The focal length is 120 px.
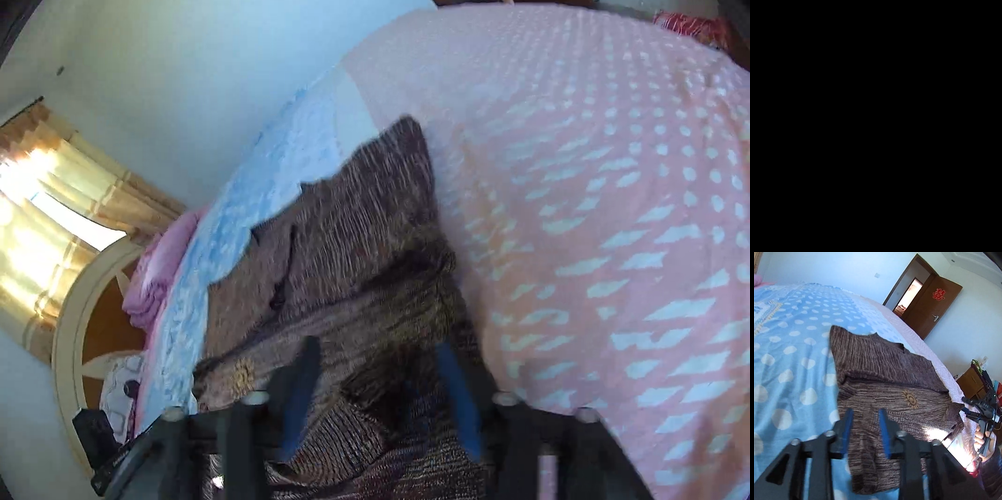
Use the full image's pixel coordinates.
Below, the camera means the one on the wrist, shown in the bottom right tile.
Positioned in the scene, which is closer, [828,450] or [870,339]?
[828,450]

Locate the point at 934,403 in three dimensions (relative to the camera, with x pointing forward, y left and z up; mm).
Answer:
(316, -172, -81)

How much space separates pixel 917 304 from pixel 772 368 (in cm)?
308.3

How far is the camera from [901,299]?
3735 millimetres

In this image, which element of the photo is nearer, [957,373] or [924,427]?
[924,427]

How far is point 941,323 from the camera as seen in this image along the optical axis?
204.9 centimetres

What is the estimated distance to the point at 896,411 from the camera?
0.214 m

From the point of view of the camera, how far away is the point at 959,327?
1.732m

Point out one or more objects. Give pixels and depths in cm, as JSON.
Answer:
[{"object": "sheet", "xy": [774, 366], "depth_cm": 14.0}, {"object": "brown door", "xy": [932, 307], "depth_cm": 207.3}, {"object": "brown knit sweater", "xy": [888, 385], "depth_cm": 25.2}]

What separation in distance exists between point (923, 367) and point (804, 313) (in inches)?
18.81

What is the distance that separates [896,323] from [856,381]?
0.723 metres

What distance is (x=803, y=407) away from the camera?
0.135 m

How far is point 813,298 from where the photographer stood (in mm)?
432

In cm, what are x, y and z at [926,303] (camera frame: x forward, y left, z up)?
(216.9, -117.1, 168.7)

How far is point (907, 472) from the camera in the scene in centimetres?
4.2

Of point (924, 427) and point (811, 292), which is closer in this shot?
point (924, 427)

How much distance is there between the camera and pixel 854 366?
0.760ft

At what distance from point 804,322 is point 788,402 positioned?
0.858 ft
